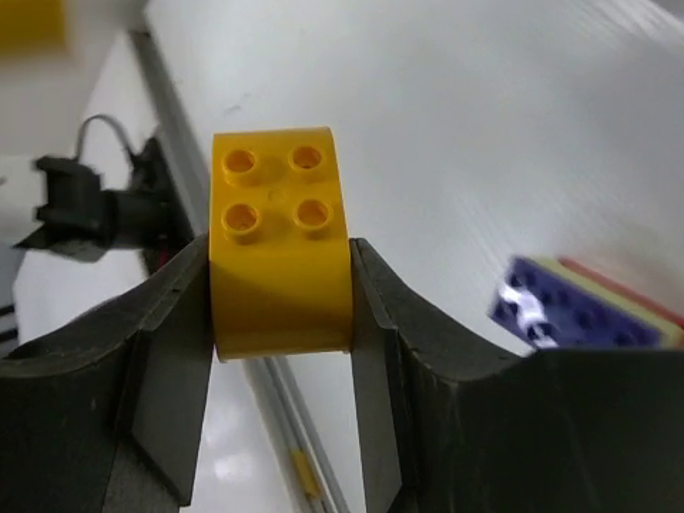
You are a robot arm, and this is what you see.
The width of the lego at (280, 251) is 3.1 centimetres.
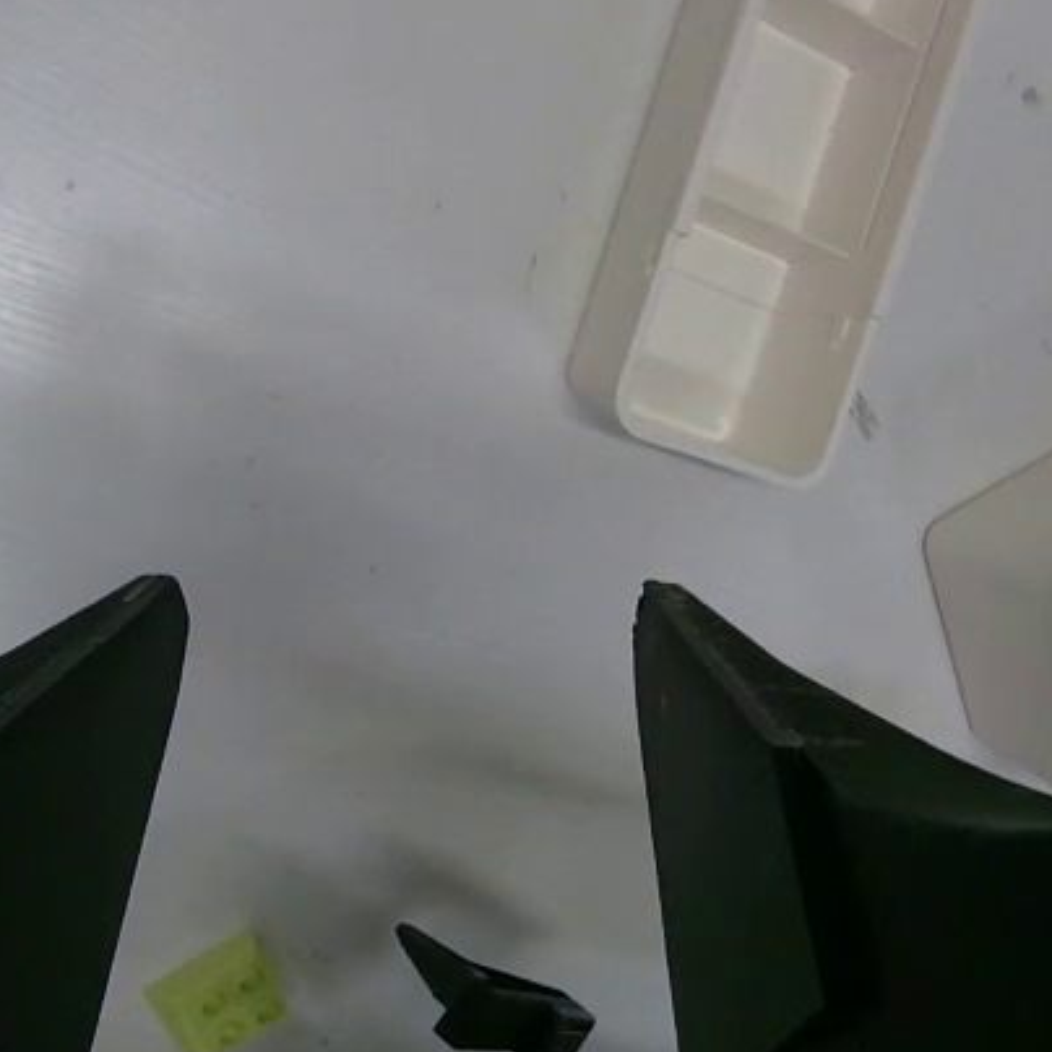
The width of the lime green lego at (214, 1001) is 4.6 centimetres.
